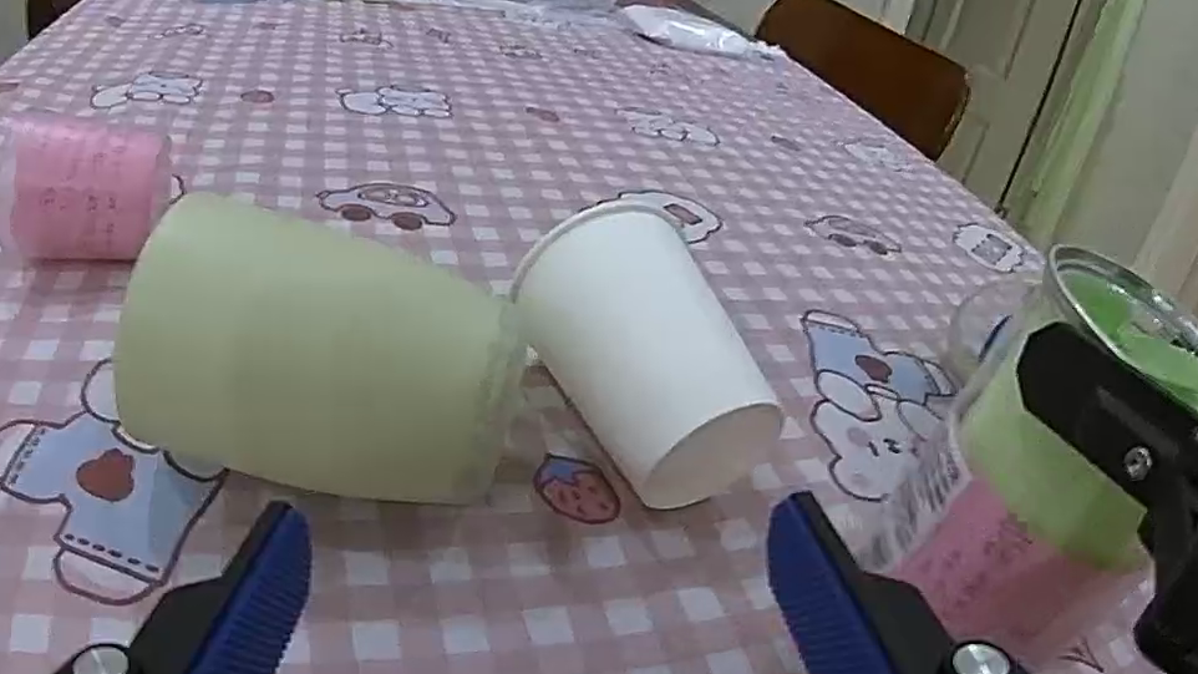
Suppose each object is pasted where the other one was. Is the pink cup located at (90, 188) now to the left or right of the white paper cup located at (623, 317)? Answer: right
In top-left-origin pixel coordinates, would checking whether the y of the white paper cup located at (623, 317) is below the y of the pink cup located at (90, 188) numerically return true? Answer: no
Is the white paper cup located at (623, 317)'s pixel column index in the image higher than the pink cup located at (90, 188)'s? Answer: yes
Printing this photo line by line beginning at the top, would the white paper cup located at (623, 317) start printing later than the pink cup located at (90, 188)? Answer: yes
